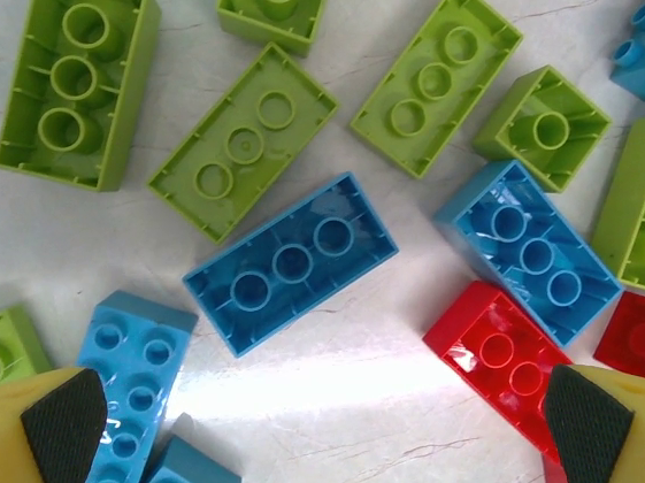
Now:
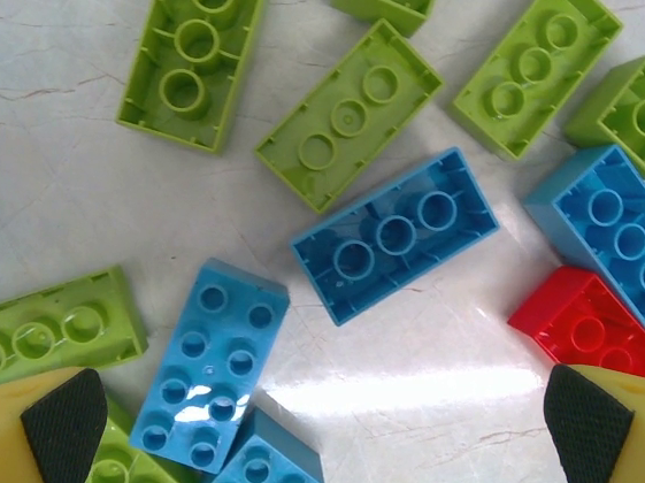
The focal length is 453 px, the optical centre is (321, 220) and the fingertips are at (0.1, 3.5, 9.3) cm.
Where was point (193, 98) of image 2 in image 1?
[77, 135]
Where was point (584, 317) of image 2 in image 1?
[492, 334]
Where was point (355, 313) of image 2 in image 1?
[254, 344]
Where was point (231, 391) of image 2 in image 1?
[136, 426]
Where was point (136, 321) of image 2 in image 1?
[38, 360]
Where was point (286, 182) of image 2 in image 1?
[182, 214]
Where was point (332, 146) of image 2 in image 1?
[228, 175]
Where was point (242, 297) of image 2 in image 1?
[140, 333]
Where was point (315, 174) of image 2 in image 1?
[212, 204]
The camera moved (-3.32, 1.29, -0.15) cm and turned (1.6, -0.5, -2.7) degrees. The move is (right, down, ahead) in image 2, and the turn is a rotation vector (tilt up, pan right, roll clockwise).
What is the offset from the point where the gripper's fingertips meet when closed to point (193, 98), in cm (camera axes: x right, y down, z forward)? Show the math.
Match in image 1: (77, 135)
Lens distortion: small
Corrected for the turn = (77, 135) rotated by (-1.6, 0.5, 2.7) degrees = (87, 137)
Disparity in x = 87 - 193 = -106 px
Pixels from centre = 87 - 321 = -234 px
Depth = (focal length * move right - pixels from centre * move ahead) / disparity = (453 * (-3.32) - (-234) * (-0.15)) / (-106) = (-1503.96 - 35.1) / (-106) = -1539.06 / (-106) = 14.5 cm
Right of the camera = (x - centre x) * depth / focal length = (193 - 321) * 14.5 / 453 = -4.1 cm
Down from the camera = (y - centre y) * depth / focal length = (98 - 220) * 14.5 / 453 = -3.9 cm
From the fingertips = (right, down, depth) - fingertips = (-4.1, -3.9, 14.5) - (0.1, 3.5, 9.3) = (-4.2, -7.4, 5.2) cm
Between the fingers? no
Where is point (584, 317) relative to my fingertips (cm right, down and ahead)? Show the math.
Match in image 1: (492, 334)
Lens distortion: small
Corrected for the turn = (492, 334) rotated by (-1.6, 0.5, 2.7) degrees = (492, 356)
Disparity in x = 492 - 584 = -92 px
Pixels from centre = 492 - 321 = 171 px
Depth = (focal length * move right - pixels from centre * move ahead) / disparity = (453 * (-3.32) - 171 * (-0.15)) / (-92) = (-1503.96 - (-25.65)) / (-92) = -1478.31 / (-92) = 16.1 cm
Right of the camera = (x - centre x) * depth / focal length = (584 - 321) * 16.1 / 453 = 9.3 cm
Down from the camera = (y - centre y) * depth / focal length = (317 - 220) * 16.1 / 453 = 3.4 cm
From the fingertips = (right, down, depth) - fingertips = (9.3, 3.4, 16.1) - (0.1, 3.5, 9.3) = (9.2, -0.1, 6.8) cm
Between the fingers? no
